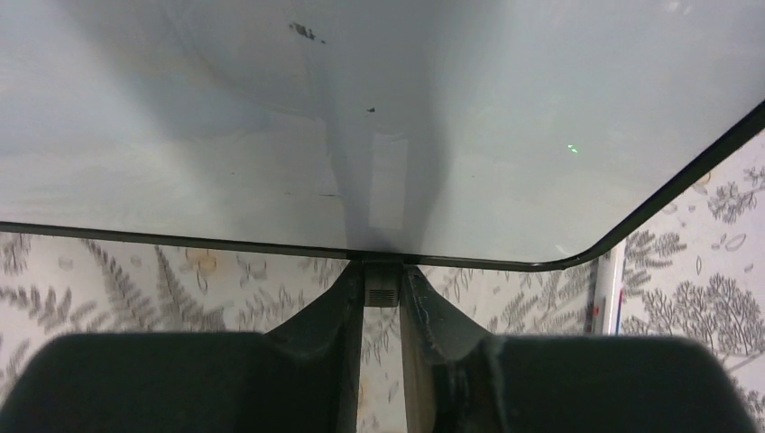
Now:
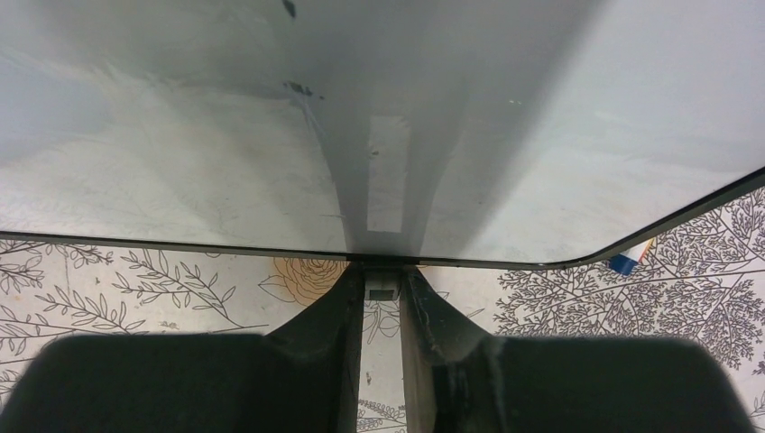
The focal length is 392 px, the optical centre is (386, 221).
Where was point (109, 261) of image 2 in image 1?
out of view
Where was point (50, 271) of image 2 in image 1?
out of view
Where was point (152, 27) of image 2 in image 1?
out of view
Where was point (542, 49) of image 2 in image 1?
out of view
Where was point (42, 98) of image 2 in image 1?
out of view
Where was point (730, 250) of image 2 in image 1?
hidden
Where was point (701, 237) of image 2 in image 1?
hidden
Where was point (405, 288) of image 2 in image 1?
on the gripper
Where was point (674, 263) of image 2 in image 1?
hidden
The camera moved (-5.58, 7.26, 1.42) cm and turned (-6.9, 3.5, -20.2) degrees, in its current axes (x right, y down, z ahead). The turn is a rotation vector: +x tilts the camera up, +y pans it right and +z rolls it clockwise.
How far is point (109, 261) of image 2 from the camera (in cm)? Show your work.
In image 1: out of view, so can't triangulate
Depth ≈ 15.0 cm
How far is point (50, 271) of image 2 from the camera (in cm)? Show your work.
In image 1: out of view, so can't triangulate
Depth ≈ 14.8 cm
